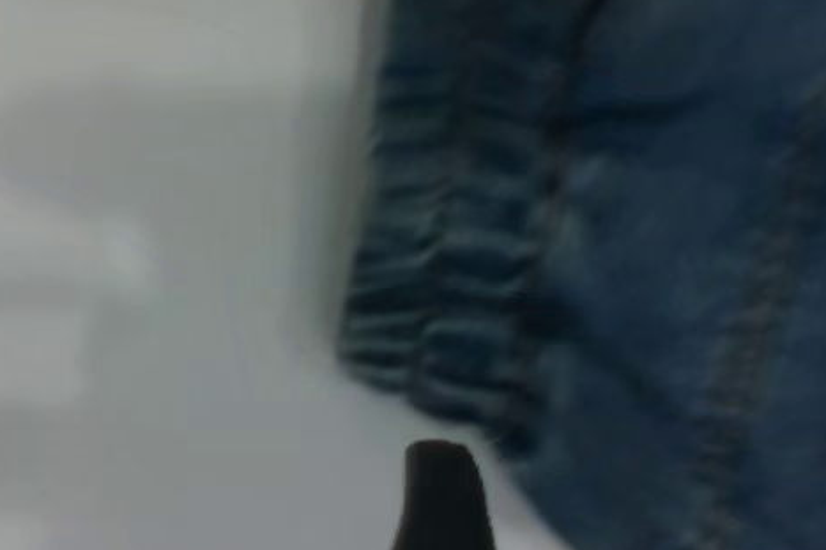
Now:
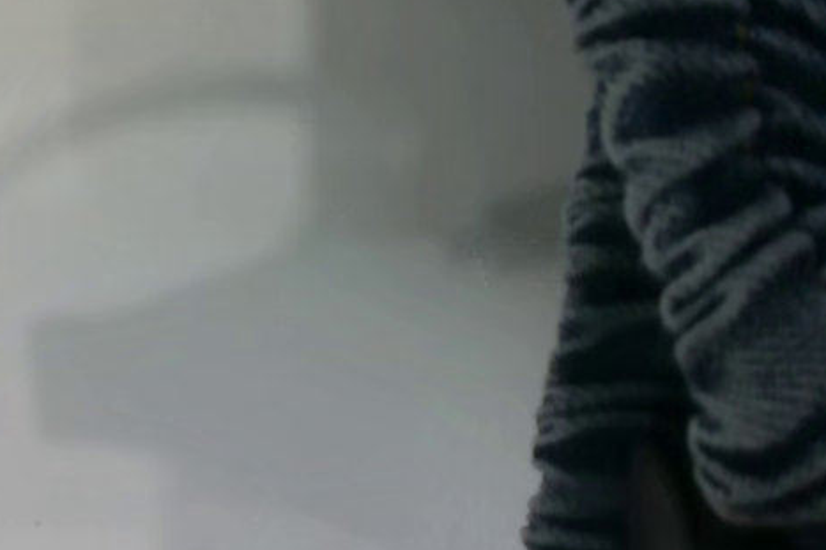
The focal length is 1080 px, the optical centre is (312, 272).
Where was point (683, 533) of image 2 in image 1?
on the gripper
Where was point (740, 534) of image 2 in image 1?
on the gripper
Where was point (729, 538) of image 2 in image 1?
on the gripper
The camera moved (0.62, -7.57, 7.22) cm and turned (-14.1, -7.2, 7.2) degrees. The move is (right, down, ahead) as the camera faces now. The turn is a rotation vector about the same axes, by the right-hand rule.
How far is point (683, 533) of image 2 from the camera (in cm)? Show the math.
In image 1: it moves with the camera, so can't triangulate
Depth ≈ 10.5 cm
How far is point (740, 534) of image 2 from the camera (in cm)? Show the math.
In image 1: it moves with the camera, so can't triangulate
Depth ≈ 10.4 cm
